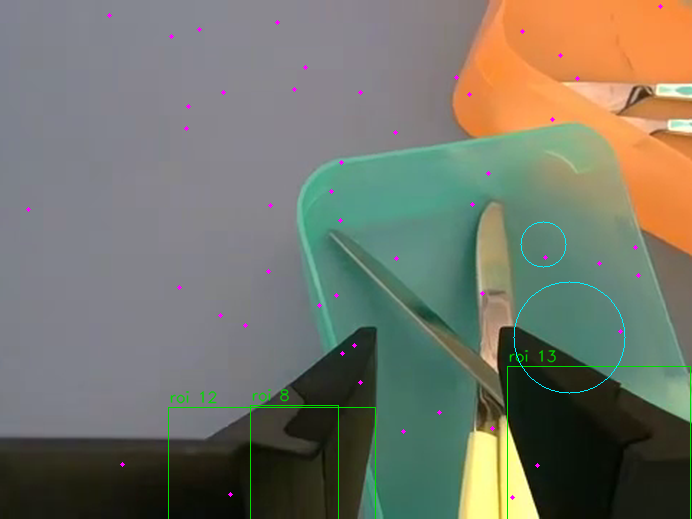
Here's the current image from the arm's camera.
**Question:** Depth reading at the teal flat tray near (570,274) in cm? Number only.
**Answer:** 19.9

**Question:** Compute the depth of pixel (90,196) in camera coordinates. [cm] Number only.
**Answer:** 20.3

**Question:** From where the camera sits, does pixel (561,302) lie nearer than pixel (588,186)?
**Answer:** No.

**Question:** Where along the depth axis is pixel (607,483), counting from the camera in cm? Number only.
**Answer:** 5.9

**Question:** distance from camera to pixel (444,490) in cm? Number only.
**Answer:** 20.0

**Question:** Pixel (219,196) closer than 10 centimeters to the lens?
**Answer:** No.

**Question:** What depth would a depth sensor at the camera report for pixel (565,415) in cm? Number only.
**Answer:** 7.0

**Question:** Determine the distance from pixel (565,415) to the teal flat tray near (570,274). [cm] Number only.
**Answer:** 14.7

